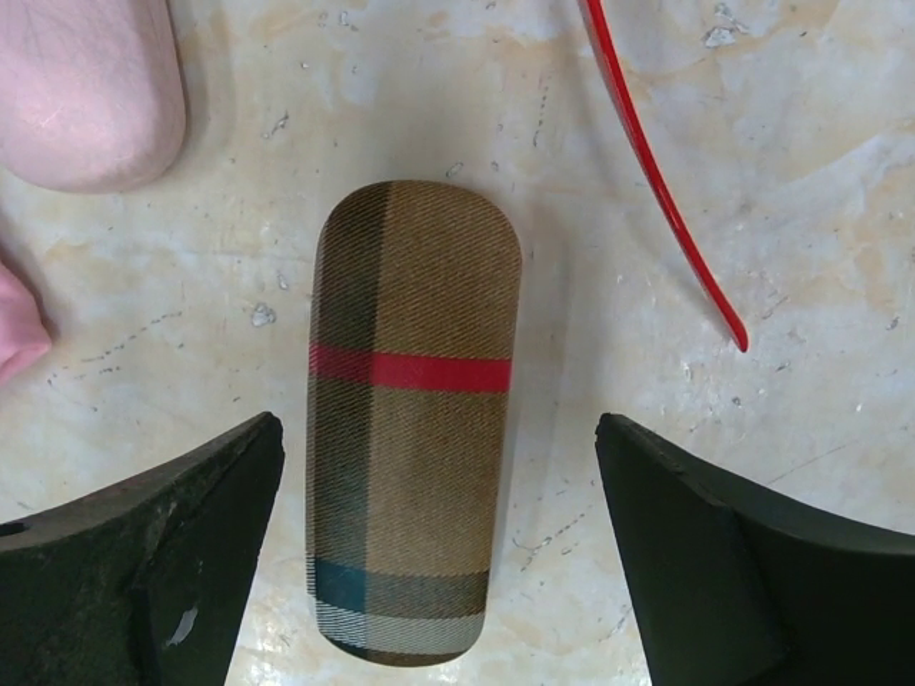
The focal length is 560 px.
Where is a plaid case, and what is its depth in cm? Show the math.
Location: (418, 279)
Endpoints: (310, 414), (503, 432)
Apparent size = √((503 - 310)² + (432 - 414)²) = 194 px
Physical size ≈ 5.7 cm
Distance from the camera = focal length · physical size / apparent size = 560 · 5.7 / 194 = 16.5 cm
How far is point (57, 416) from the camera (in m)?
0.223
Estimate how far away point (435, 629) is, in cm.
17.7
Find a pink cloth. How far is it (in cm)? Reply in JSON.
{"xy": [23, 336], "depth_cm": 20.0}
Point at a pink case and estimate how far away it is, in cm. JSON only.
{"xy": [90, 79], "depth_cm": 16.0}
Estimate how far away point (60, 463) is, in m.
0.227
